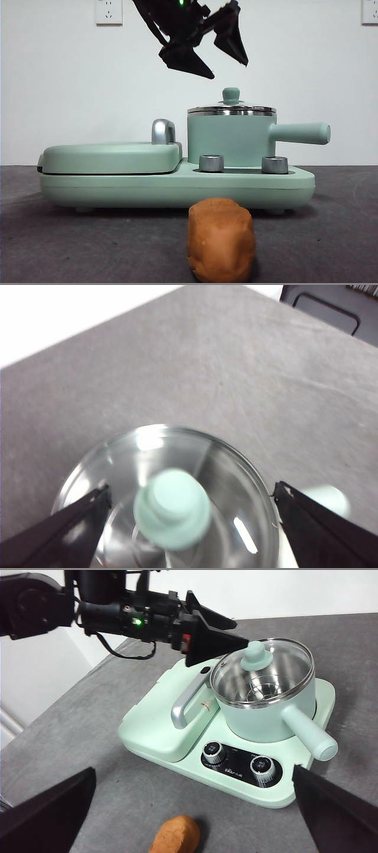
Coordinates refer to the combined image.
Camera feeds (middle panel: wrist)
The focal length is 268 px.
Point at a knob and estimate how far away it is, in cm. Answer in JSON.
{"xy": [172, 506], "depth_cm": 15.3}
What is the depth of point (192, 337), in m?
0.576
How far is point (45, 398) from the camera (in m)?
0.425
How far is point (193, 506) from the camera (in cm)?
16.3
